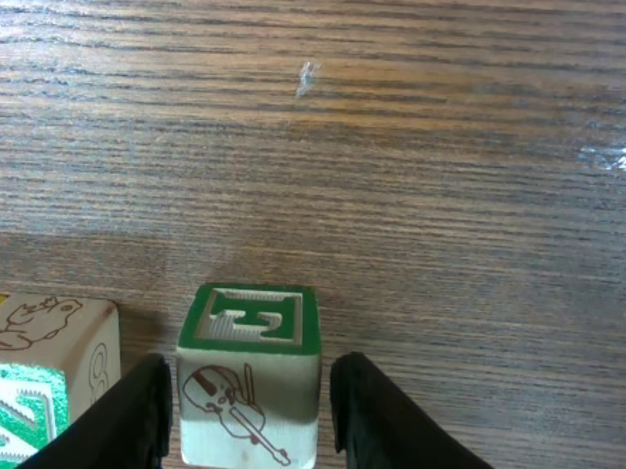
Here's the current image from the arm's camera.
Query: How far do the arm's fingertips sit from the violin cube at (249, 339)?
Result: ~1.0 cm
